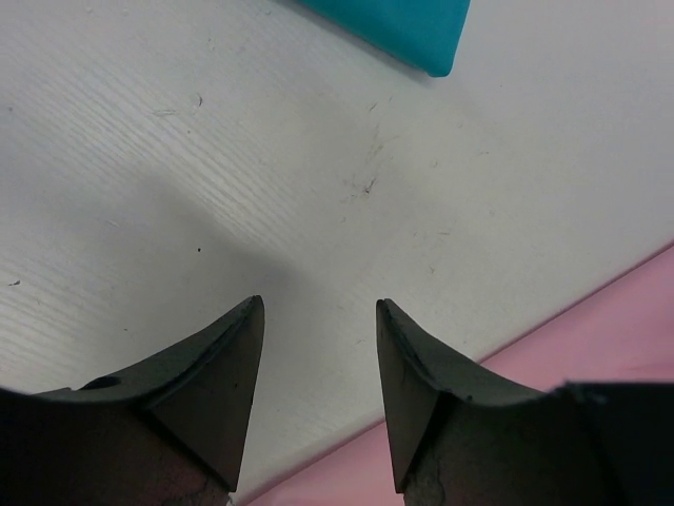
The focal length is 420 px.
From where the picture was taken, the spot at 299,154 is about 8 in away.
The distance from the camera to the spot at 38,214 is 7 in.
Checking the spot at 326,426 against the spot at 28,36, the farther from the camera turns out to be the spot at 326,426.
In this image, the depth of the spot at 261,207 is roughly 8 in.
